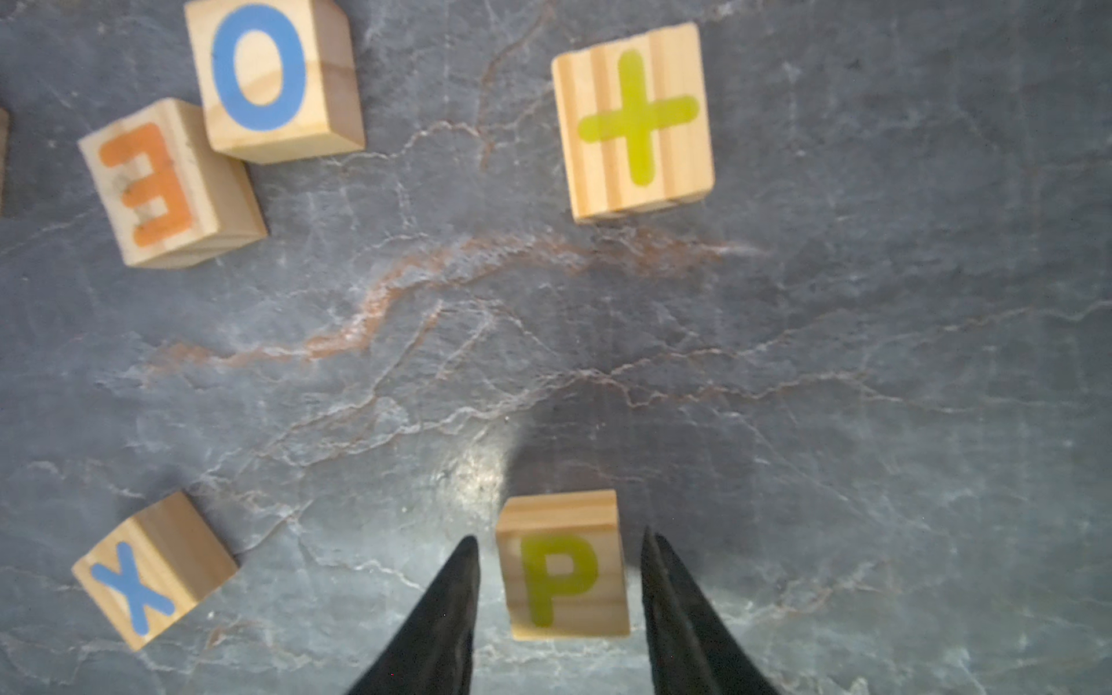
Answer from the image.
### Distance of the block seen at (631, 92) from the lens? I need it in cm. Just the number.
7.7

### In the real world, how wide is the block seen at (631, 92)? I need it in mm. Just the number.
29

